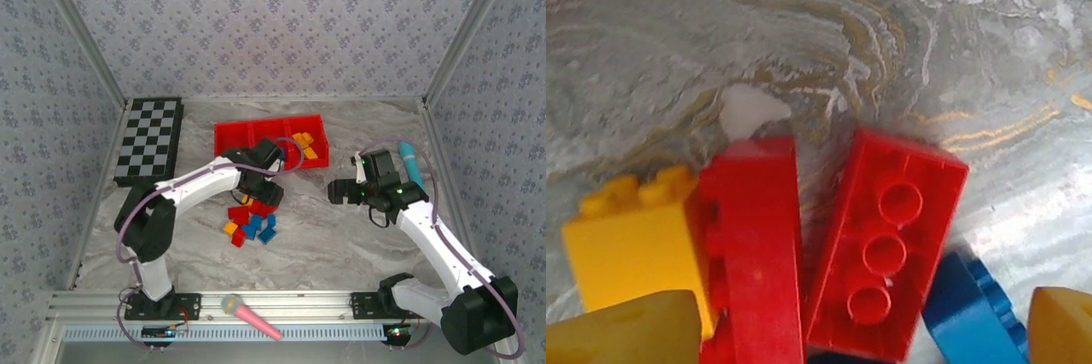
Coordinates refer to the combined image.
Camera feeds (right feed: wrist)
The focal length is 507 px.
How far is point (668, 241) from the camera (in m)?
0.131
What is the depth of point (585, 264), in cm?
13.1
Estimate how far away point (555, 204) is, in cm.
15.9
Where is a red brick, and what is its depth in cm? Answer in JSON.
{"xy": [887, 257], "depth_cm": 14.8}
